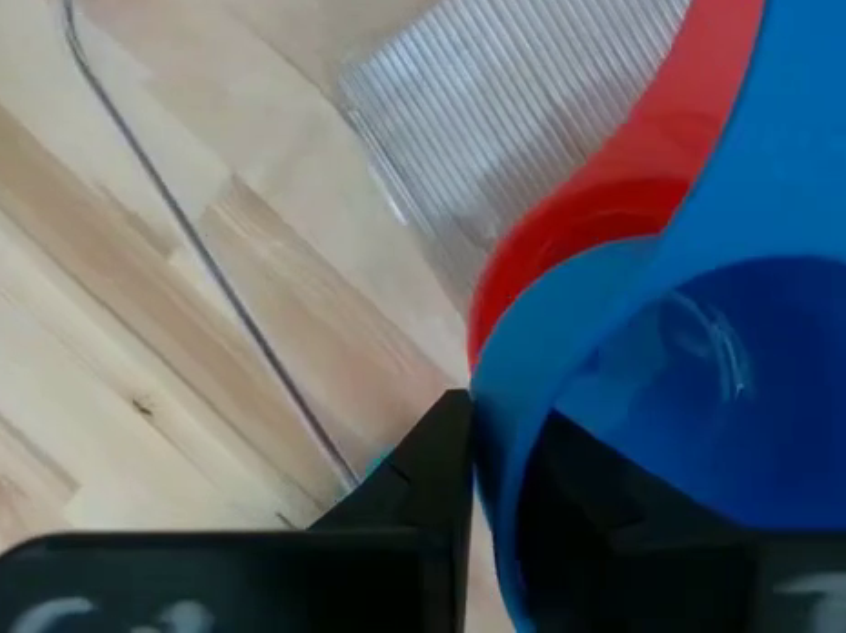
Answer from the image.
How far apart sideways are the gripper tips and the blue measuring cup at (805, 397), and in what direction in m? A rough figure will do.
From here, 0.07 m to the right.
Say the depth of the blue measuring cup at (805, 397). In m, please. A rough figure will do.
It's about 0.12 m away.
